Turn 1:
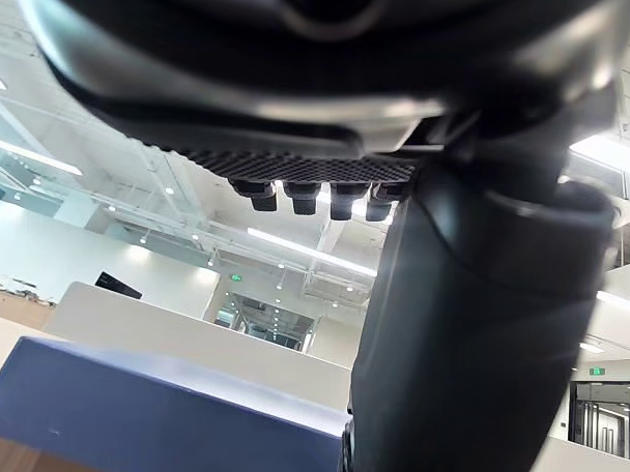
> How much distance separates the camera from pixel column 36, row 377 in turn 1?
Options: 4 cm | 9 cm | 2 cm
9 cm
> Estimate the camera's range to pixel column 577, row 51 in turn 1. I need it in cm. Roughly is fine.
4 cm
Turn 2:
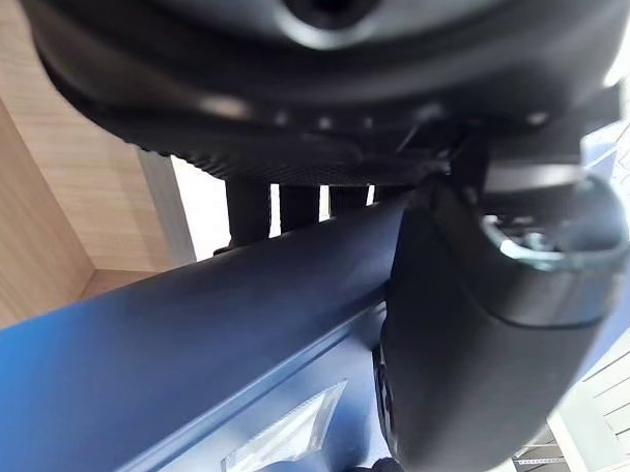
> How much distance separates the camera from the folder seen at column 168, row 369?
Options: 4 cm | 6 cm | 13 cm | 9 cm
6 cm
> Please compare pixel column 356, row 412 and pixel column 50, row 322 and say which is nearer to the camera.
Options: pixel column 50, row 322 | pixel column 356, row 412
pixel column 50, row 322
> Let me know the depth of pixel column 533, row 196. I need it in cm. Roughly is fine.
5 cm
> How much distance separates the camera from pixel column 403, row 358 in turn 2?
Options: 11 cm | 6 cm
6 cm
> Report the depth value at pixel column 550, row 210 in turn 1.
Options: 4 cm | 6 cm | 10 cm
4 cm
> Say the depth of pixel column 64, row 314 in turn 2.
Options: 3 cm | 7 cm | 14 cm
7 cm
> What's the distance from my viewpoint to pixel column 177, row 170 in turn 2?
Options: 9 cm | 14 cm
14 cm
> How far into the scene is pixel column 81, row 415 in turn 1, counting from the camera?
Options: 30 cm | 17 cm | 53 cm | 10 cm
10 cm
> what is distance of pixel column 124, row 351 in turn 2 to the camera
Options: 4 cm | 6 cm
6 cm
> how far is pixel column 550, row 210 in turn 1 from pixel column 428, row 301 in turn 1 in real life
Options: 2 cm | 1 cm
2 cm
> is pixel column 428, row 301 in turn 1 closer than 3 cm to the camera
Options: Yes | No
No
